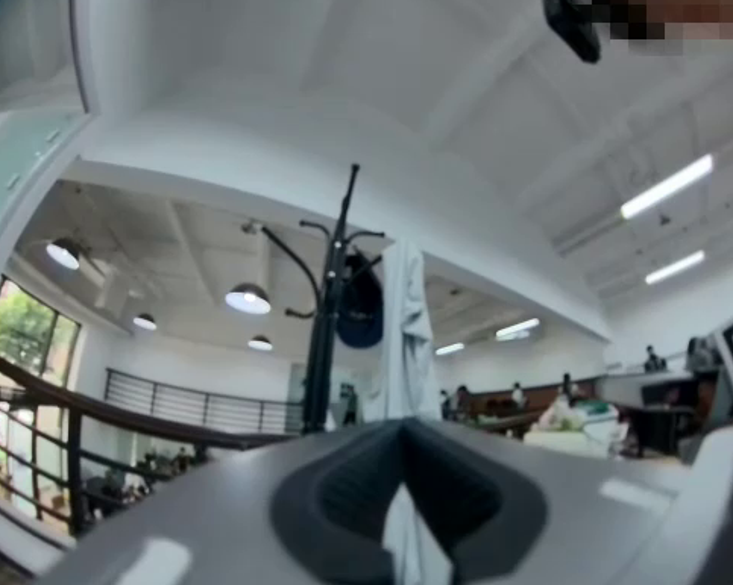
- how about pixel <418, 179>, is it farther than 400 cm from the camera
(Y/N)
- N.
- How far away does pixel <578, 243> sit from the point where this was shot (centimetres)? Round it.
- Roughly 267 cm.
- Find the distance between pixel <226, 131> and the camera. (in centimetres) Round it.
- Roughly 129 cm.
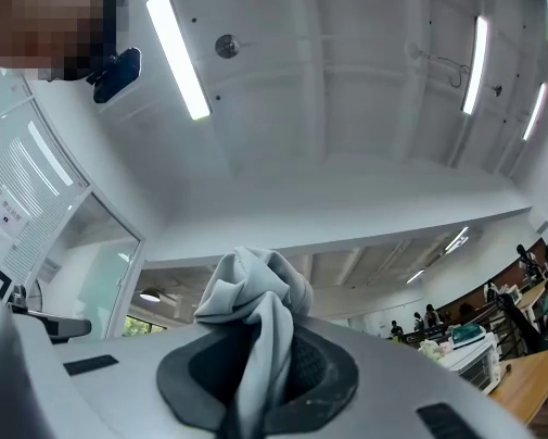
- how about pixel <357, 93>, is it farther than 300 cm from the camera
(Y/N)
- N.
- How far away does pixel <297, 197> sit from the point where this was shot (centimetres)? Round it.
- Roughly 218 cm.
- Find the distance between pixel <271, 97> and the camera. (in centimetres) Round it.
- Roughly 197 cm.
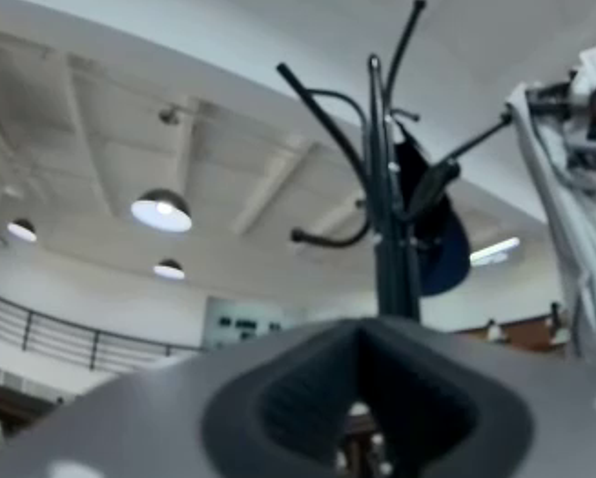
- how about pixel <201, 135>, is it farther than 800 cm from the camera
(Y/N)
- N.
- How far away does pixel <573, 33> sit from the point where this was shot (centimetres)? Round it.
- Roughly 134 cm.
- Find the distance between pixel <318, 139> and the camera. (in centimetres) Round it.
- Roughly 126 cm.
